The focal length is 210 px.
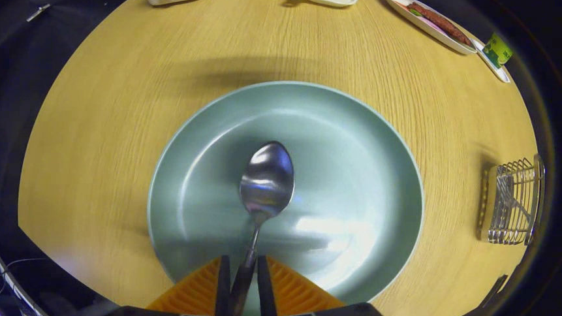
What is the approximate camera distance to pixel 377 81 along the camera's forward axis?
0.646 ft

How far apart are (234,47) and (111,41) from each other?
256 millimetres

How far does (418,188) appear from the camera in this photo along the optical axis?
0.454 ft

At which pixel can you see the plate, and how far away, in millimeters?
(370, 149), 168 millimeters

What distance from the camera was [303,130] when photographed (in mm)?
173

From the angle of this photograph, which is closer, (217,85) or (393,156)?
(393,156)

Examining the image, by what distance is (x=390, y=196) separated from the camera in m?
0.157

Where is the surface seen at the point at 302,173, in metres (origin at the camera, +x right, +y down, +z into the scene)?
(0.017, 0.013, 0.166)

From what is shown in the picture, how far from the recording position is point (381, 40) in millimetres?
216

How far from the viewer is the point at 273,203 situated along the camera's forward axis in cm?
14.5

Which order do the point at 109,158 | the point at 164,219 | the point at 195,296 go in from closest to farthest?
1. the point at 195,296
2. the point at 164,219
3. the point at 109,158

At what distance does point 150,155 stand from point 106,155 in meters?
0.063

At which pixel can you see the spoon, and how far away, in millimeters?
(266,182), 145 millimeters

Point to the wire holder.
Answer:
(513, 200)

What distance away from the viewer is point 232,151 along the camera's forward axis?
0.546ft

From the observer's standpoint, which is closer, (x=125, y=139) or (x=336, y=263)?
(x=336, y=263)

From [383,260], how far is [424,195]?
0.081 metres

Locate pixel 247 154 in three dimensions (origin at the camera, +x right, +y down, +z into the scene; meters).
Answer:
(-0.026, -0.003, 0.166)

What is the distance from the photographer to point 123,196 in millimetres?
163

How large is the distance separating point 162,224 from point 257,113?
0.418 feet
